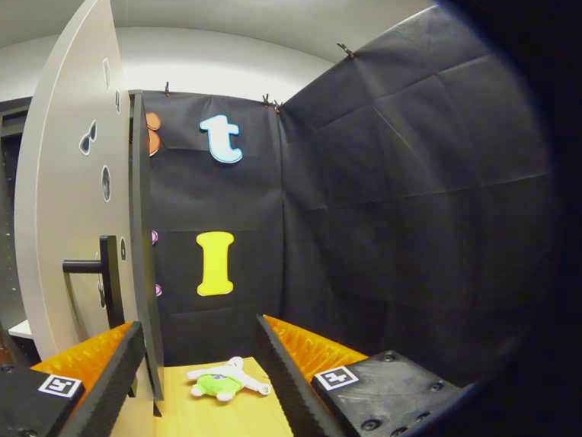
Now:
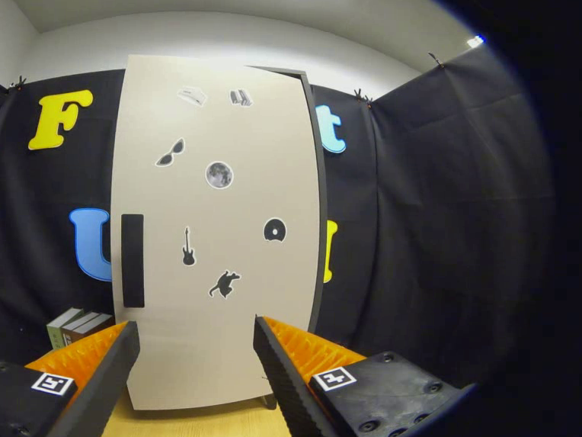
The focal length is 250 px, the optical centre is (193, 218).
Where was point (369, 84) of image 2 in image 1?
[285, 88]
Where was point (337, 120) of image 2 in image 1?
[234, 129]
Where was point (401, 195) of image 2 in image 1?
[306, 201]
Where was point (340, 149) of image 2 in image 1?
[235, 158]
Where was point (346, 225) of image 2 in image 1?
[245, 235]
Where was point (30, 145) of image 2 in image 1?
out of view
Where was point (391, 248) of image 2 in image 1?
[300, 255]
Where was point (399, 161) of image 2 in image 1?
[304, 165]
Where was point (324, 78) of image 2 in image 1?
[231, 87]
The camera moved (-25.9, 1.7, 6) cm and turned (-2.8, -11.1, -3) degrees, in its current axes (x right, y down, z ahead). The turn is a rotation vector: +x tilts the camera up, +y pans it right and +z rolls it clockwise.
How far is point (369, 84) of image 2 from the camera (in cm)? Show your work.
In image 1: (285, 88)
Lens distortion: too large to triangulate
Estimated depth ≈ 109.3 cm
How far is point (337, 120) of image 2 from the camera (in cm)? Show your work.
In image 1: (234, 129)
Lens distortion: too large to triangulate
Estimated depth ≈ 97.7 cm
